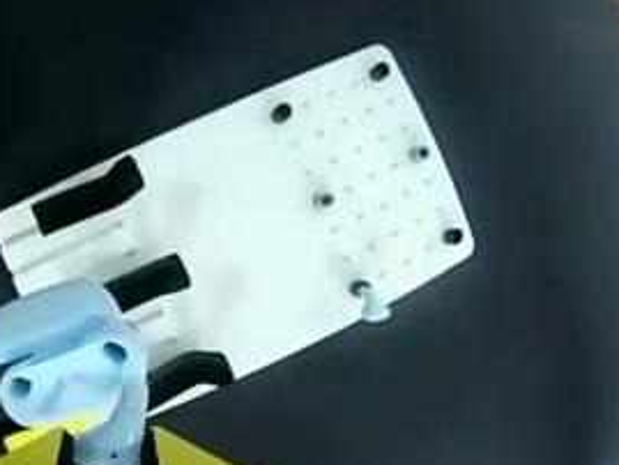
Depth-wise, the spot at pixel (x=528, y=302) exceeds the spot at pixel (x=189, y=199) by 8 centimetres.
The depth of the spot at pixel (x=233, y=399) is 30 centimetres.
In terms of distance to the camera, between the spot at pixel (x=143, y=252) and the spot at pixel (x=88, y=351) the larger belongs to the spot at pixel (x=143, y=252).
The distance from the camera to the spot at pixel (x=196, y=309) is 29 centimetres.
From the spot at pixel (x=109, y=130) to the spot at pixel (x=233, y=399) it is 19 centimetres.
